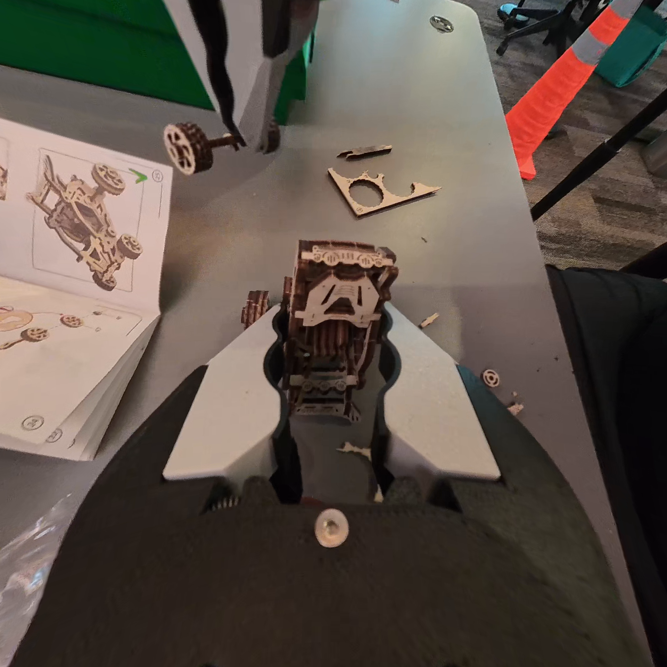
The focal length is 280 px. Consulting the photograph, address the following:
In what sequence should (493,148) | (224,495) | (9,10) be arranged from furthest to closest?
(493,148)
(9,10)
(224,495)

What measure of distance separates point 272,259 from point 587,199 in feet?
6.467

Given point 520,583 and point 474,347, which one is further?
point 474,347

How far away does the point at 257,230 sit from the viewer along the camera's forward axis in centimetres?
22.0

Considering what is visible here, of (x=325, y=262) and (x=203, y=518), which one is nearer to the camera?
(x=203, y=518)

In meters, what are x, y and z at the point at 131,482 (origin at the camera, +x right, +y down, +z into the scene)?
(-0.043, 0.032, 0.060)

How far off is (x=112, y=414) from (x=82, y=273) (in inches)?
3.53

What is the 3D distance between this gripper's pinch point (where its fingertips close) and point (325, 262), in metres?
0.053

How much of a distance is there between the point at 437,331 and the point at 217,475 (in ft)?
0.629

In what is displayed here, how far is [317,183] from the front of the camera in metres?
0.247

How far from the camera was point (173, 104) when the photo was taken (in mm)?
248

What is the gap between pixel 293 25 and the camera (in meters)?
0.132

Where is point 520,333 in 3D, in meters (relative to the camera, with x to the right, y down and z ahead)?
(0.155, 0.000, 0.231)

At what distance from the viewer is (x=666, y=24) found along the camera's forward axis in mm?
1811

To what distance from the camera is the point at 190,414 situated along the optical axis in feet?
0.245

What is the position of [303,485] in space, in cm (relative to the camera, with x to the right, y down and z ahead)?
(-1.8, 8.9, 16.4)

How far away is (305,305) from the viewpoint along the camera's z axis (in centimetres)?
11.0

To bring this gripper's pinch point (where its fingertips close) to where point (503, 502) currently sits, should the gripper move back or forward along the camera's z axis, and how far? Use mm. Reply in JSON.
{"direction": "back", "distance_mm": 95}

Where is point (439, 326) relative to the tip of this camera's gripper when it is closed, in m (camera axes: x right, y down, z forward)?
(0.083, 0.010, 0.068)

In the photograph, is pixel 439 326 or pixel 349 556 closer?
pixel 349 556

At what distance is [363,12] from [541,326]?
1.468 feet

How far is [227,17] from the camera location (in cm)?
11.2

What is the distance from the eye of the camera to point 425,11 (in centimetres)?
39.1

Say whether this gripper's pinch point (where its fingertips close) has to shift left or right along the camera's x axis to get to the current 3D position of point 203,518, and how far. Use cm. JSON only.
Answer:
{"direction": "left", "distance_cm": 2.3}

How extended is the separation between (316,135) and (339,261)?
0.235 metres

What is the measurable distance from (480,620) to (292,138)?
1.049 ft

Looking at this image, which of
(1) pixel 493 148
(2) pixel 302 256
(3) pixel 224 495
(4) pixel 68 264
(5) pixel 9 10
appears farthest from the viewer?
(1) pixel 493 148
